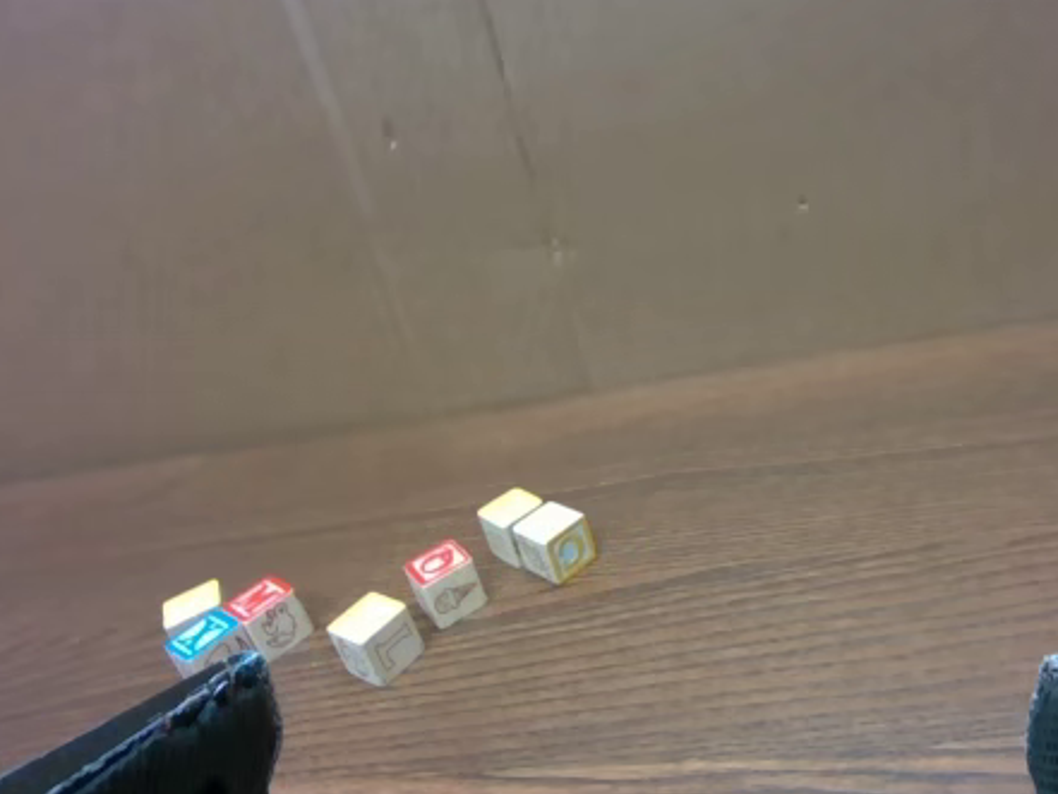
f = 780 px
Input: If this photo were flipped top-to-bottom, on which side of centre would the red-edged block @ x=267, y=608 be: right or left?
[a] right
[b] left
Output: [b] left
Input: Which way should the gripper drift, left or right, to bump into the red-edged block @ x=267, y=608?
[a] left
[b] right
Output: [a] left
